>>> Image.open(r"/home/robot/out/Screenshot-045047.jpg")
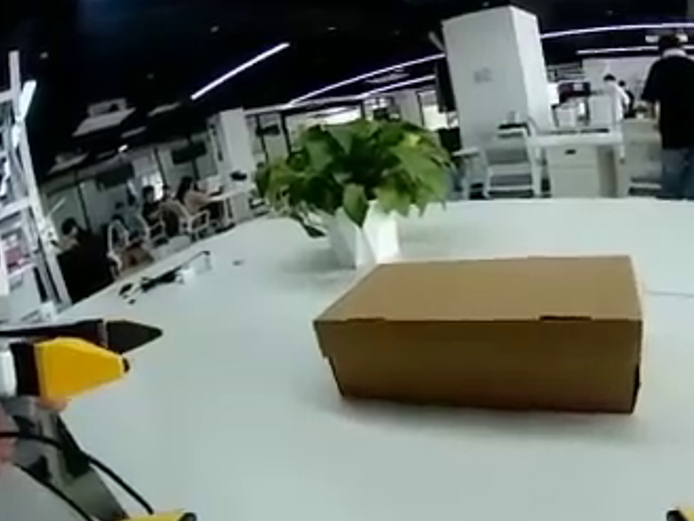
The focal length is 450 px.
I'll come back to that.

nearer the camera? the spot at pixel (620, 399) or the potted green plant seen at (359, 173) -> The nearer one is the spot at pixel (620, 399).
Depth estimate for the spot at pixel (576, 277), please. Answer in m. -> About 0.374 metres.
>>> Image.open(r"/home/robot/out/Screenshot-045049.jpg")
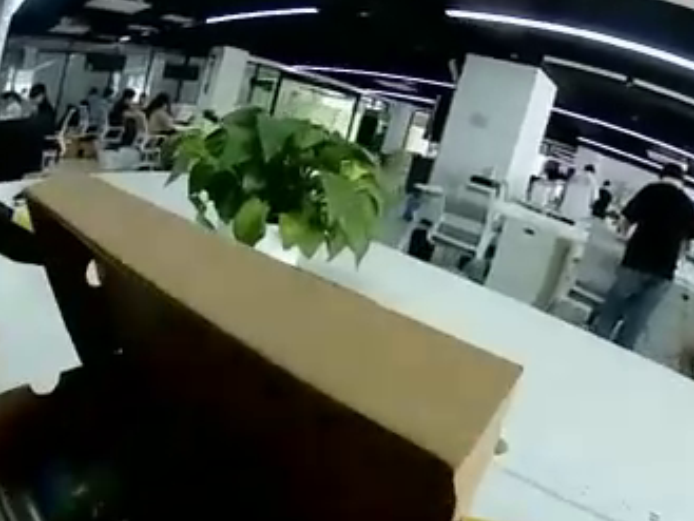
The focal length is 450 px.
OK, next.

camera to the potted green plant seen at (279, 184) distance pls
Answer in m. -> The camera is 0.630 metres from the potted green plant seen at (279, 184).
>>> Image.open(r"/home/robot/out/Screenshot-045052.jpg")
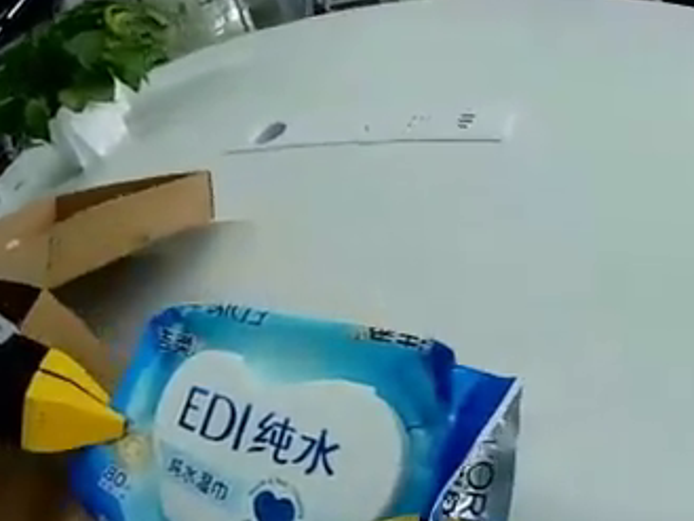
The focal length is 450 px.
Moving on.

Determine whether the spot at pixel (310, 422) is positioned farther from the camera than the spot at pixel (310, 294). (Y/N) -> N
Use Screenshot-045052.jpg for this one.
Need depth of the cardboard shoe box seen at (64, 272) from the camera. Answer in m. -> Maybe 0.230 metres.
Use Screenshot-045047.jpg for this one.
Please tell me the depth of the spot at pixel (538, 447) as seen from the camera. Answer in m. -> The camera is 0.300 metres from the spot at pixel (538, 447).
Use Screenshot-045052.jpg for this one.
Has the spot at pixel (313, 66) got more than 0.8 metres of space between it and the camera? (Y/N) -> N
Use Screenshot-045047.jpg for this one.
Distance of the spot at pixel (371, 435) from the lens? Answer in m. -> 0.379 metres.
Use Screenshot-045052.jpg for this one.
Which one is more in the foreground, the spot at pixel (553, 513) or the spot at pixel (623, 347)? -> The spot at pixel (553, 513), it seems.
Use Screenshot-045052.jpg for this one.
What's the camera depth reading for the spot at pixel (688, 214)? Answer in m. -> Around 0.221 metres.
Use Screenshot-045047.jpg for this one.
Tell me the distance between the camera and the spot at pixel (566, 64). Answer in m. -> Around 5.417 metres.
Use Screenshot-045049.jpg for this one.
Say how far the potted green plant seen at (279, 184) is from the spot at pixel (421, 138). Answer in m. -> About 5.578 metres.
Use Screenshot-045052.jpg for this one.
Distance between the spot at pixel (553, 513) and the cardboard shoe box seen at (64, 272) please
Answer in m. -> Estimated: 0.284 metres.
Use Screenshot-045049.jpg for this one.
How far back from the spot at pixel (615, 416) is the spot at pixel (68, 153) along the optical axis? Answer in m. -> Depth difference is 4.260 metres.
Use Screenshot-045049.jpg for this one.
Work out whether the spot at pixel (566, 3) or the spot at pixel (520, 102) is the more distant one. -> The spot at pixel (520, 102).
